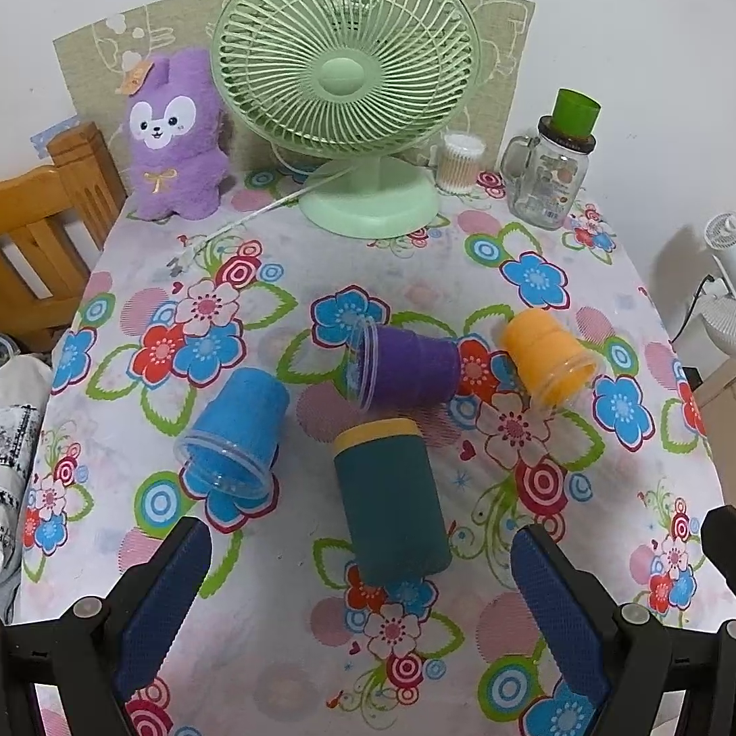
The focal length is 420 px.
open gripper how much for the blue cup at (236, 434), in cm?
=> 6.3 cm.
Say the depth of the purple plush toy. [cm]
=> 37.1 cm.
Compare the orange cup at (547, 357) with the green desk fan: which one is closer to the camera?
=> The green desk fan.
